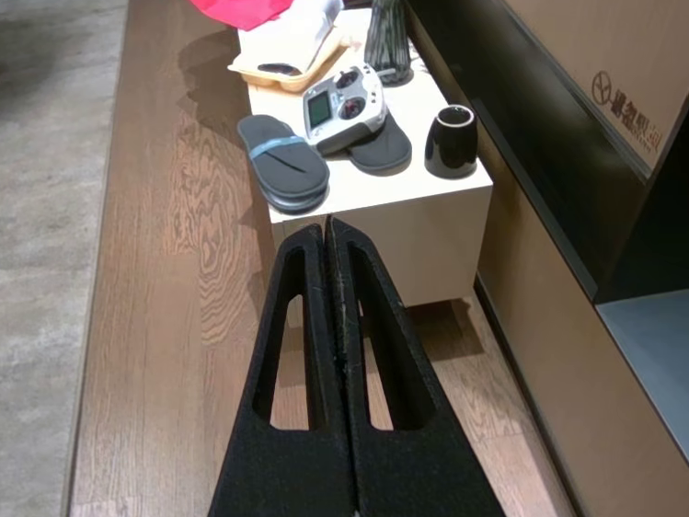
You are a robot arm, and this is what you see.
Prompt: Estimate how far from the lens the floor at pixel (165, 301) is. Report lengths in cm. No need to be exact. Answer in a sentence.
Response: The camera's distance to the floor at pixel (165, 301) comes out to 139 centimeters.

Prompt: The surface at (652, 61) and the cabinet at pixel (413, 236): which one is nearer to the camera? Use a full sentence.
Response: From the camera's viewpoint, the closer of the surface at (652, 61) and the cabinet at pixel (413, 236) is the surface at (652, 61).

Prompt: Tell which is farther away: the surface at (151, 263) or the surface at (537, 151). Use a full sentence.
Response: Of the pair the surface at (151, 263) and the surface at (537, 151), the one farther out is the surface at (151, 263).

